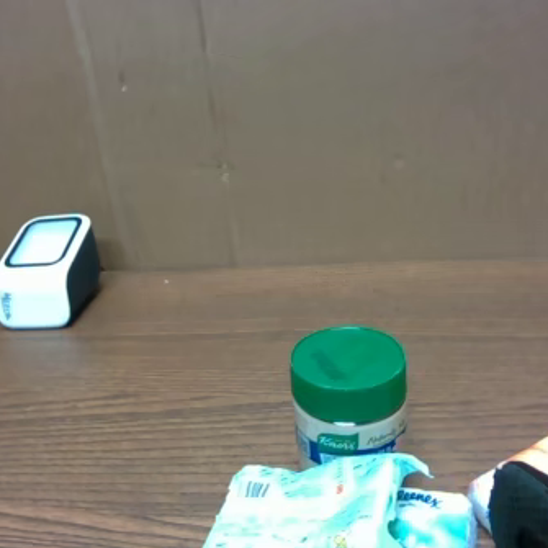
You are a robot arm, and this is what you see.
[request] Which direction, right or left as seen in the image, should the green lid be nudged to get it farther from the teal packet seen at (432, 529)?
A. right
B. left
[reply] B.
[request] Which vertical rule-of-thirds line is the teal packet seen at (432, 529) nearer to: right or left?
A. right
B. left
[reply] A.
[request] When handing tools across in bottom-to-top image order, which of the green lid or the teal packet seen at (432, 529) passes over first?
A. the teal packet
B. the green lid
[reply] A.
